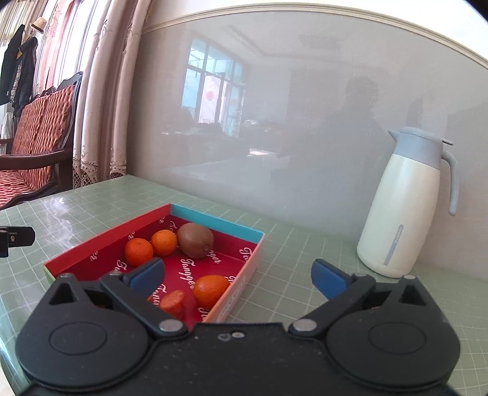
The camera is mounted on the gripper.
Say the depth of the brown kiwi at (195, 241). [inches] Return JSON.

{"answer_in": 12.4}

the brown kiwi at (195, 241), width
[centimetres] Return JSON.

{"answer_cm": 5.8}

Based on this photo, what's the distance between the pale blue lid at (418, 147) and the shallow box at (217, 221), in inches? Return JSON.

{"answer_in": 14.1}

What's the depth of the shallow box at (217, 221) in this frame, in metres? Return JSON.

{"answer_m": 0.346}

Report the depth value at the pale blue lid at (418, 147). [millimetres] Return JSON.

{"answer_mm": 280}

